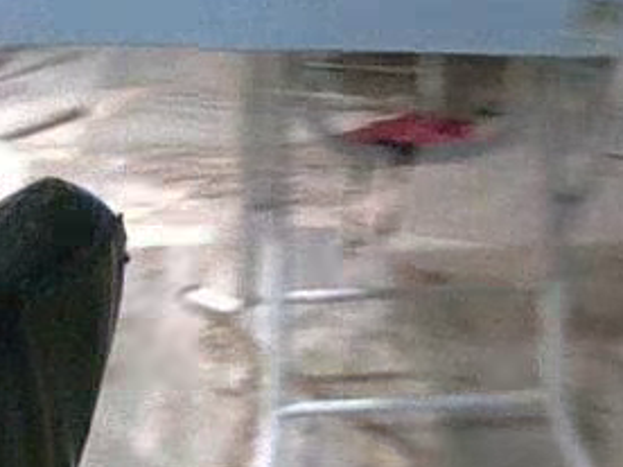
Looking at this photo, what's the depth of the point at <260, 152>?
94.8 centimeters, roughly.
The point at <202, 432> or the point at <551, 131>: which one is farther away from the camera?
The point at <202, 432> lies farther out.
Could you figure out which of the point at <545, 95> and the point at <292, 427> is farther away?
The point at <292, 427> is farther.
